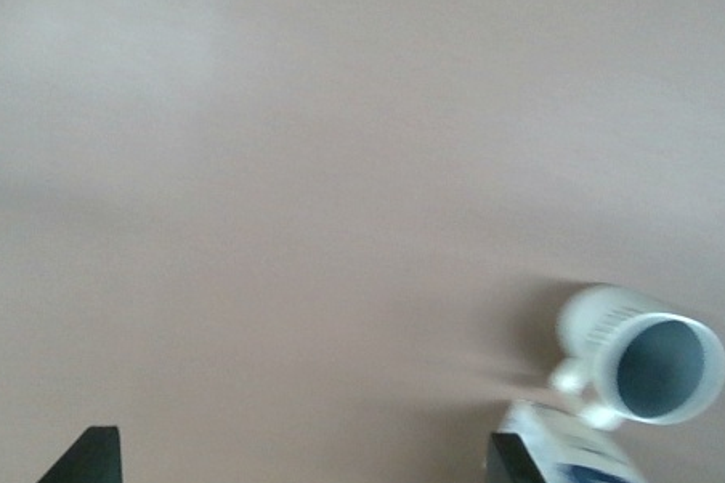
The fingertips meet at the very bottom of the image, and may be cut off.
(1) Left or right of the gripper: the cup?
Solution: right
(2) How far into the scene is the cup, counting from the camera?
Solution: roughly 48 centimeters
